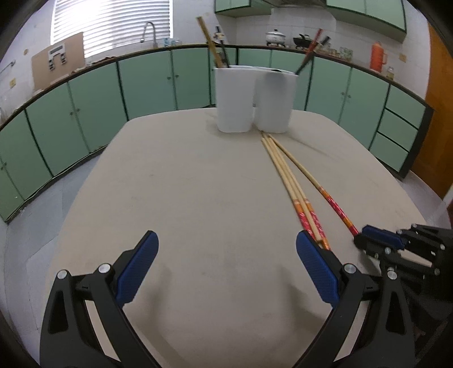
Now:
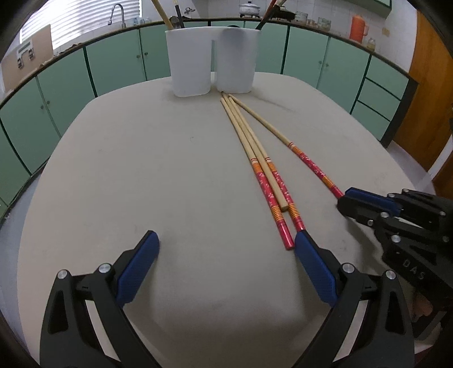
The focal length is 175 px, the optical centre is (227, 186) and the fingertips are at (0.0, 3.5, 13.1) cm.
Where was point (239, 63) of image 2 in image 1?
[278, 105]
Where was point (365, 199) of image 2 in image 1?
[375, 237]
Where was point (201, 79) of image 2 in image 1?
[244, 118]
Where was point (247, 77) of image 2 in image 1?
[284, 118]
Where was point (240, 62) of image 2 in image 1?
[280, 104]
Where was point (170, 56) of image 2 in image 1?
[217, 92]
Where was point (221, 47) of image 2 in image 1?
[264, 90]
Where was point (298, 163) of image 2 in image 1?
[326, 205]
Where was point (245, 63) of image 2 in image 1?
[284, 105]
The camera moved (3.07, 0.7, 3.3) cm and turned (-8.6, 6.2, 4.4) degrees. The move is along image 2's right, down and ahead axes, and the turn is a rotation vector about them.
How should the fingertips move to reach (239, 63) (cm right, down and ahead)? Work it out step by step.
Match in image 1: (278, 105)
Lens distortion: too large to triangulate
Estimated depth ≈ 22.5 cm
Right of the camera ≈ 1.8 cm
Down from the camera ≈ -19.4 cm
Offset = (right, down, depth) - fingertips = (1.8, -19.4, 22.5) - (0.0, 3.5, 13.1) = (1.8, -22.9, 9.4) cm
Between the fingers? no
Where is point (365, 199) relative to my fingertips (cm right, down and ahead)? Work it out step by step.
Match in image 1: (375, 237)
Lens distortion: too large to triangulate
Estimated depth ≈ 11.2 cm
Right of the camera ≈ 11.5 cm
Down from the camera ≈ 1.2 cm
Offset = (right, down, depth) - fingertips = (11.5, 1.2, 11.2) - (0.0, 3.5, 13.1) = (11.5, -2.3, -1.9) cm
Between the fingers? no
